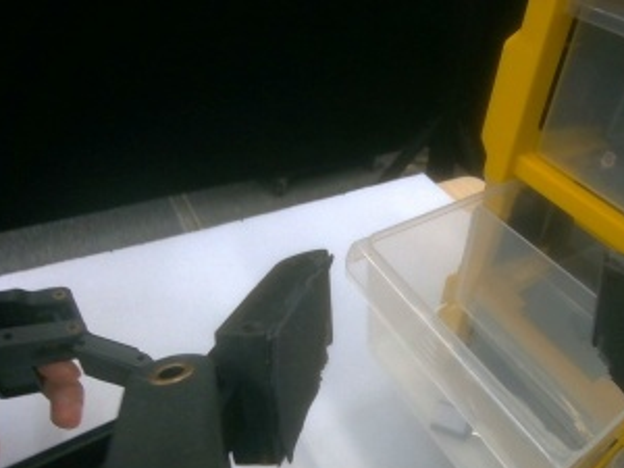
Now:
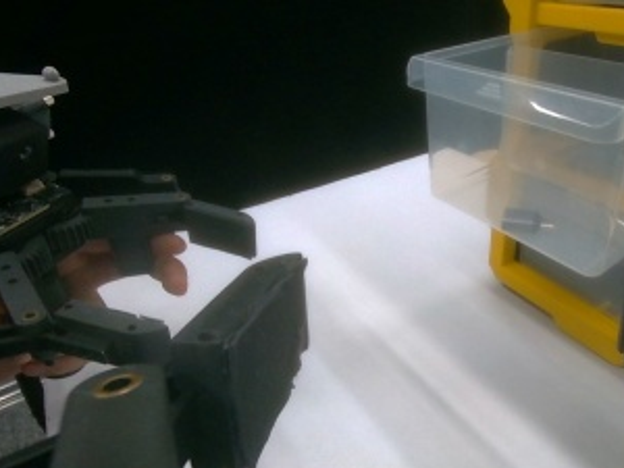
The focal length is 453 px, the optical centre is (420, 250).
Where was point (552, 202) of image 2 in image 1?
[480, 444]
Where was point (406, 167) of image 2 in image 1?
[373, 196]
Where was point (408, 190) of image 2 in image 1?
[369, 230]
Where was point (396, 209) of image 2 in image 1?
hidden
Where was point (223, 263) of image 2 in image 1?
[151, 310]
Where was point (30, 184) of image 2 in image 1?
out of view
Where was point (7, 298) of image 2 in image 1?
out of view
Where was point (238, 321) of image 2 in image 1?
on the gripper
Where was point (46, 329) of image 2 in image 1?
out of view
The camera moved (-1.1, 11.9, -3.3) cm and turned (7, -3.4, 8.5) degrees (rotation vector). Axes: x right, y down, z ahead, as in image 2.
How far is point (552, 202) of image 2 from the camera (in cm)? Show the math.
Same point in image 1: (480, 444)
Lens distortion: small
Without the rotation = (480, 444) rotated by (-7, 3.4, -8.5) degrees = (547, 502)
Shift in y = 502 - 202 = 300 px
Pixels from centre = 502 - 250 = 252 px
Depth = (focal length * move down - pixels from centre * move ahead) / shift = (453 * 11.9 - 252 * (-3.3)) / 300 = (5390.7 - (-831.6)) / 300 = 6222.3 / 300 = 20.7 cm
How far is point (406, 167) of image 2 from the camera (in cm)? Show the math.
Same point in image 1: (373, 196)
Lens distortion: small
Without the rotation = (373, 196) rotated by (-7, 3.4, -8.5) degrees = (397, 257)
Shift in y = 257 - 167 = 90 px
Pixels from centre = 257 - 250 = 7 px
Depth = (focal length * move down - pixels from centre * move ahead) / shift = (453 * 11.9 - 7 * (-3.3)) / 90 = (5390.7 - (-23.1)) / 90 = 5413.8 / 90 = 60.2 cm
